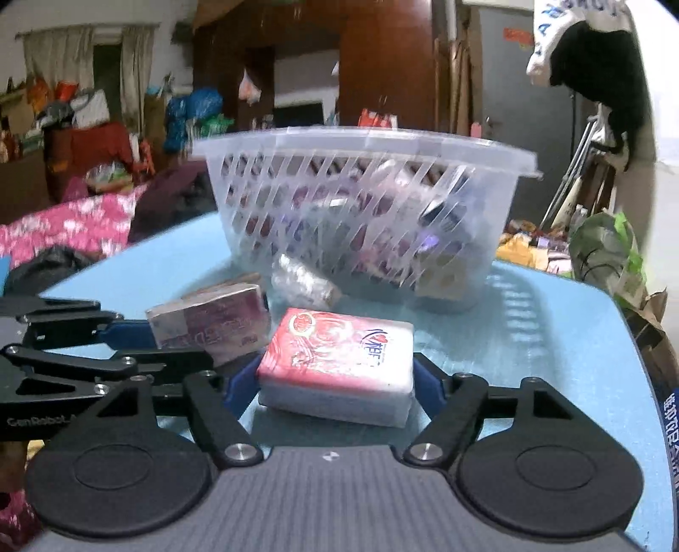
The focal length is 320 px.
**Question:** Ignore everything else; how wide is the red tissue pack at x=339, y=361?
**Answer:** The breadth of the red tissue pack at x=339, y=361 is about 6.0 cm.

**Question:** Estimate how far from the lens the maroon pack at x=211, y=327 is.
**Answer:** Relative to the camera, the maroon pack at x=211, y=327 sits at a depth of 16.4 cm.

